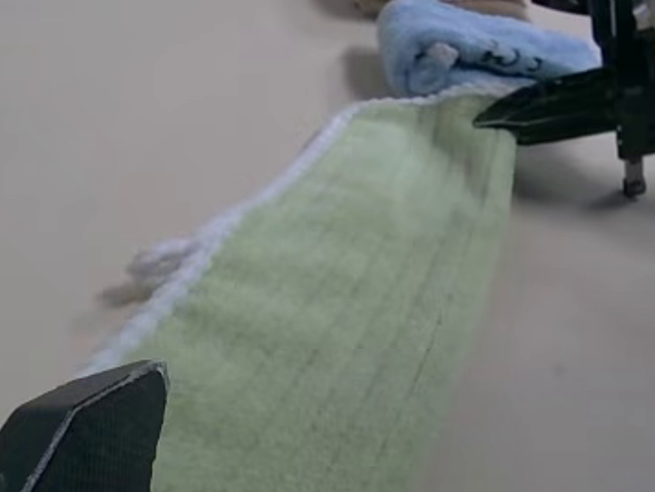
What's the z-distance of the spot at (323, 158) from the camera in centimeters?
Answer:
About 37.4 centimetres
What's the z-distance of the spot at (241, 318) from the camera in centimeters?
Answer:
About 24.7 centimetres
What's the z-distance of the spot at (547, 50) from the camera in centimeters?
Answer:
About 48.9 centimetres
